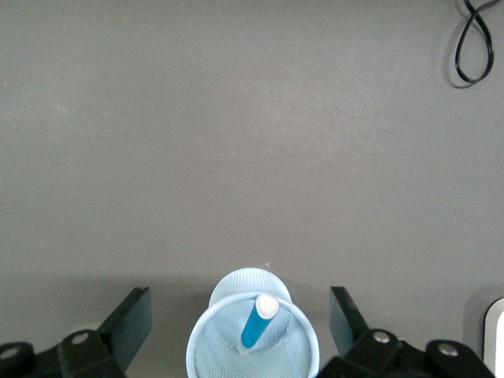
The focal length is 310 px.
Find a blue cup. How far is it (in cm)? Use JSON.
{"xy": [211, 356], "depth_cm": 23.0}
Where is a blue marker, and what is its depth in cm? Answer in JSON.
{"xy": [258, 322], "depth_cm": 19.9}
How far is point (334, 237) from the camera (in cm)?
30.5
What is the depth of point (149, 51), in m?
0.30
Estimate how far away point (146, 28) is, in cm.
29.9
